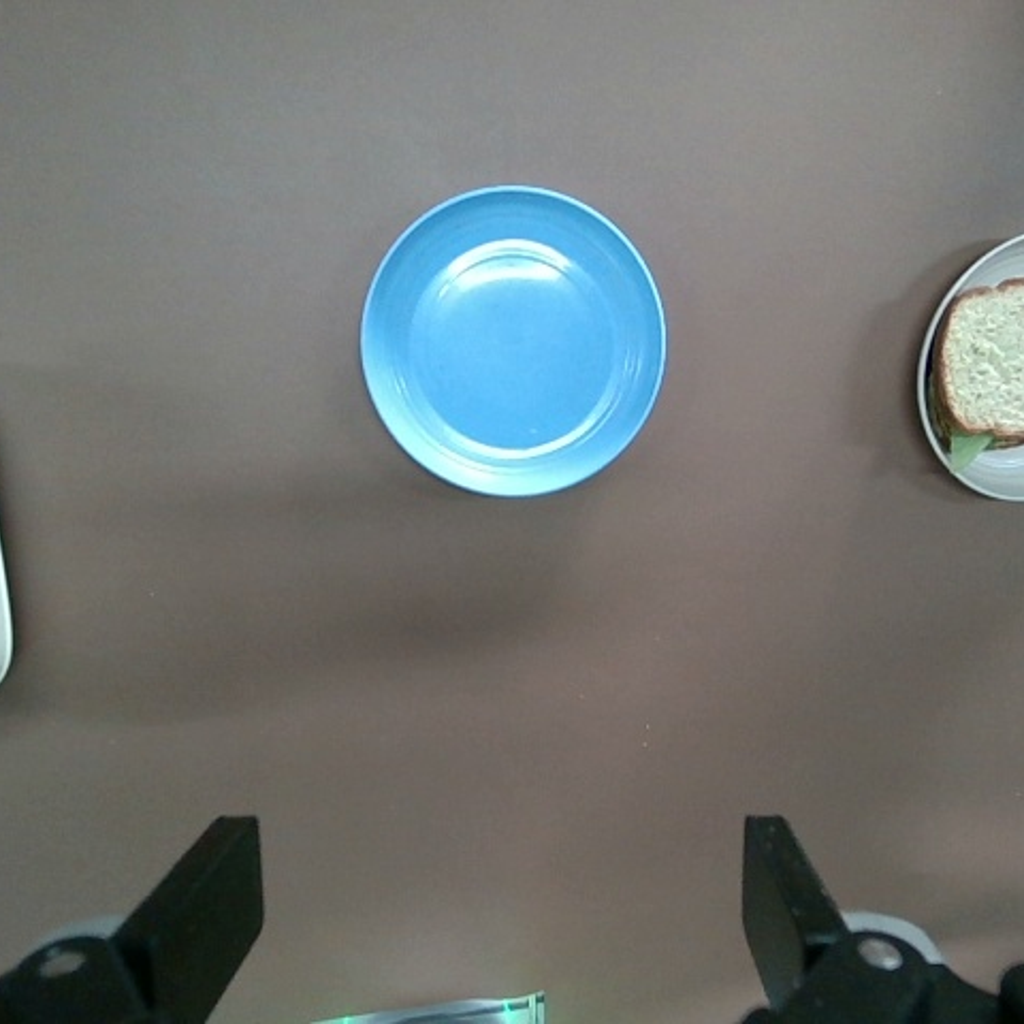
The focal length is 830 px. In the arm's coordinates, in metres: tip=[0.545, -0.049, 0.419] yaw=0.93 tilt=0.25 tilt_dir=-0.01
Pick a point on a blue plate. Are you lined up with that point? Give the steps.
Blue plate: pixel (515, 314)
Going straight down, the gripper lands at: (451, 441)
Error right in the image ≈ 0.046 m
Error up in the image ≈ 0.082 m
Image right, in the arm's axes = (cos(yaw), sin(yaw)) = (cos(0.93), sin(0.93)) = (0.598, 0.802)
Image up, in the arm's axes = (-sin(yaw), cos(yaw)) = (-0.802, 0.598)
Move = error right × image right + error up × image up = 0.046 × (0.598, 0.802) + 0.082 × (-0.802, 0.598) = (-0.038, 0.086) m
Target = tip + move = (0.545, -0.049) + (-0.038, 0.086) = (0.507, 0.037) m
Distance to move = √((-0.038)² + 0.086²) = 0.094 m
Lined up (within 0.02 m)? 0.094 ≥ 0.02, so no
